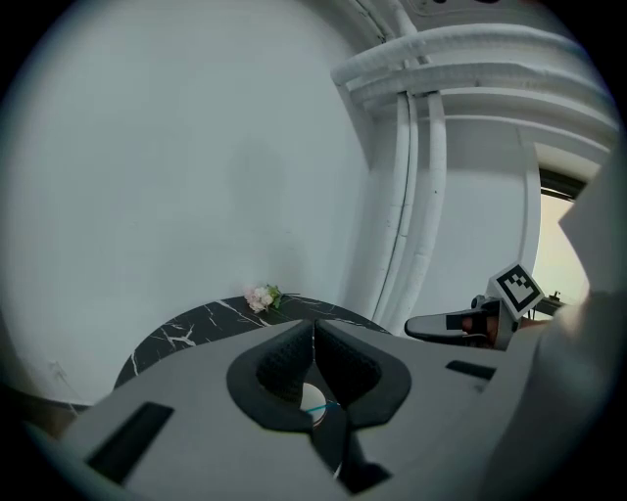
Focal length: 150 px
depth of the point at (350,232)
roughly 105.6 centimetres
I need to know which is nearer the camera, the point at (398,246) or the point at (281,157).
the point at (281,157)
What's the depth to the point at (408,210)?
roughly 69.2 centimetres
Give the depth of the point at (201,221) relative to the camera.
roughly 44.2 centimetres
Depth estimate for the point at (448,275), please.
roughly 72.2 centimetres
